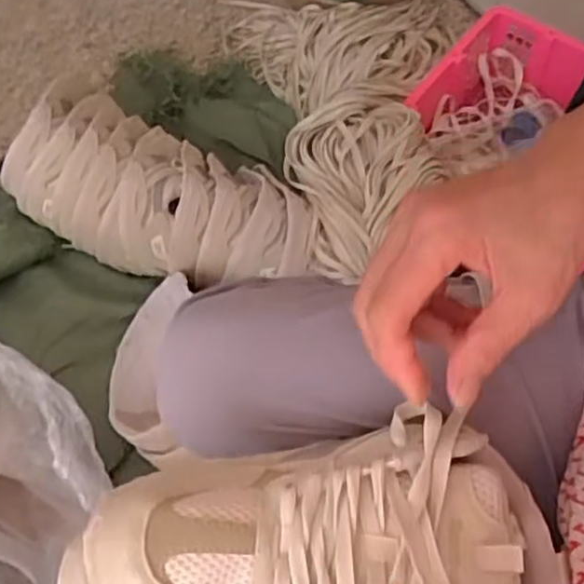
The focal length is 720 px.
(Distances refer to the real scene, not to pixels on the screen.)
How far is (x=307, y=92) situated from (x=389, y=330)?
807 millimetres

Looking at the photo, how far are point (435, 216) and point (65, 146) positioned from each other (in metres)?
0.640

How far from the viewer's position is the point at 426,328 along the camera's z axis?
0.346 metres

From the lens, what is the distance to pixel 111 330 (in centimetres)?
89.7

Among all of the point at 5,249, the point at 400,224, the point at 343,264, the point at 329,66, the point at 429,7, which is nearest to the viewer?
the point at 400,224

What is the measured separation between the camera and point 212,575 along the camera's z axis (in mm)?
336

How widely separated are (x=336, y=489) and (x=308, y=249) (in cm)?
48.8

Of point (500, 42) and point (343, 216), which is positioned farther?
point (500, 42)

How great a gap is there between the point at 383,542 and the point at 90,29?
1.016 meters

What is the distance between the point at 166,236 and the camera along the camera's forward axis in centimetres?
82.9

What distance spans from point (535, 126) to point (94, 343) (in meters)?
0.688

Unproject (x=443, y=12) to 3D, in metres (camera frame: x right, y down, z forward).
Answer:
(0.268, -0.493, 1.218)

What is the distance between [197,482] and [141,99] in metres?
0.795

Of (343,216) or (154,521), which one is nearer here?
(154,521)

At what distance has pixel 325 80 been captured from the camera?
3.419 ft

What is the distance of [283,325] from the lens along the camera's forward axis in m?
0.406

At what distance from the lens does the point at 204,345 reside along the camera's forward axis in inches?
16.05

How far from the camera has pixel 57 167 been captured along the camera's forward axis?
83.9 cm

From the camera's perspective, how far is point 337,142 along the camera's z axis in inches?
32.82

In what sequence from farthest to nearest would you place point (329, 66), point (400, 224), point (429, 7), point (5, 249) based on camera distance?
1. point (429, 7)
2. point (329, 66)
3. point (5, 249)
4. point (400, 224)

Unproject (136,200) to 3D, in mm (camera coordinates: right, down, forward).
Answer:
(-172, -104, 813)

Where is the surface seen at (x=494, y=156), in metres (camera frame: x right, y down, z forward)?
(0.293, -0.197, 1.010)

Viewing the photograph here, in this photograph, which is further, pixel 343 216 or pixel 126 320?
pixel 126 320
